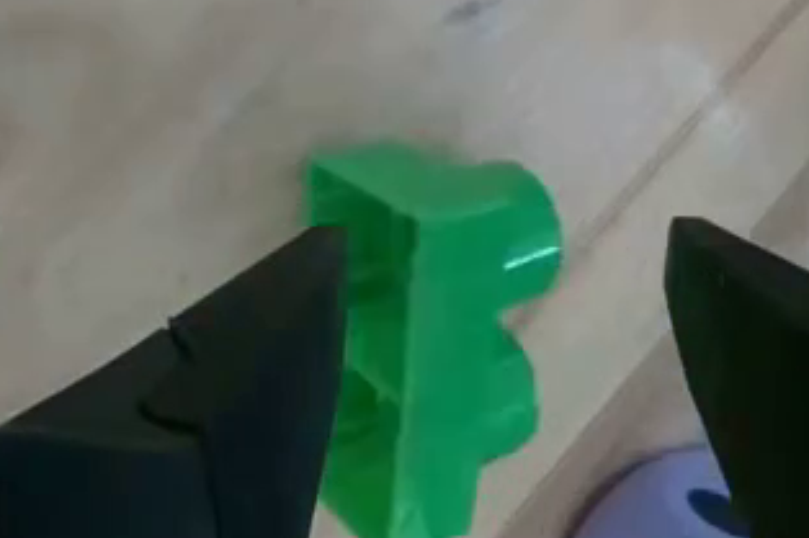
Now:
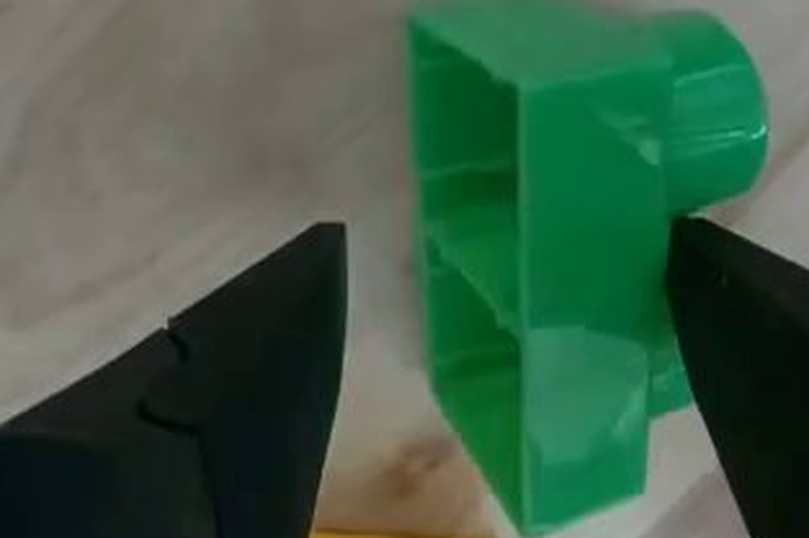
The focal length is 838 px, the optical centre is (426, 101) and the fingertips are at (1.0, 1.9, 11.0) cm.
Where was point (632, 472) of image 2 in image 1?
[464, 514]
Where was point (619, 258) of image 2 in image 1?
[469, 343]
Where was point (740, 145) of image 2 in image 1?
[548, 263]
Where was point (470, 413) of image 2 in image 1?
[344, 475]
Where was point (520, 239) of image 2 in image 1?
[408, 327]
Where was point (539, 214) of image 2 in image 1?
[424, 313]
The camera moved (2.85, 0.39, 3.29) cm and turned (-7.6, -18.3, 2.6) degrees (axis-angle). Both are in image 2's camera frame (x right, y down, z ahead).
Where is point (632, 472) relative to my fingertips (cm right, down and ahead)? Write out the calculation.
Match in image 1: (464, 514)
Lens distortion: small
Corrected for the turn = (464, 514) rotated by (7.6, 18.3, -2.6) degrees = (753, 398)
Shift in x = 753 - 632 = 121 px
Pixels from centre = 753 - 426 = 327 px
Depth = (focal length · move right - pixels from centre · move ahead) / shift = (838 · 2.85 - 327 · 3.29) / 121 = (2388.3 - 1075.83) / 121 = 1312.47 / 121 = 10.8 cm
Right of the camera = (x - centre x) · depth / focal length = (632 - 426) · 10.8 / 838 = 2.7 cm
Down from the camera = (y - centre y) · depth / focal length = (472 - 101) · 10.8 / 838 = 4.8 cm
From the fingertips = (right, down, depth) - fingertips = (2.7, 4.8, 10.8) - (1.0, 1.9, 11.0) = (1.7, 2.9, -0.2) cm
Between the fingers? no
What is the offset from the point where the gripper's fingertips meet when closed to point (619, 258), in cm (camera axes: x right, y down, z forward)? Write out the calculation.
Match in image 1: (469, 343)
Lens distortion: small
Corrected for the turn = (469, 343) rotated by (7.6, 18.3, -2.6) degrees = (756, 230)
Shift in x = 756 - 619 = 137 px
Pixels from centre = 756 - 426 = 330 px
Depth = (focal length · move right - pixels from centre · move ahead) / shift = (838 · 2.85 - 330 · 3.29) / 137 = (2388.3 - 1085.7) / 137 = 1302.6 / 137 = 9.5 cm
Right of the camera = (x - centre x) · depth / focal length = (619 - 426) · 9.5 / 838 = 2.2 cm
Down from the camera = (y - centre y) · depth / focal length = (258 - 101) · 9.5 / 838 = 1.8 cm
From the fingertips = (right, down, depth) - fingertips = (2.2, 1.8, 9.5) - (1.0, 1.9, 11.0) = (1.2, -0.1, -1.5) cm
Between the fingers? yes
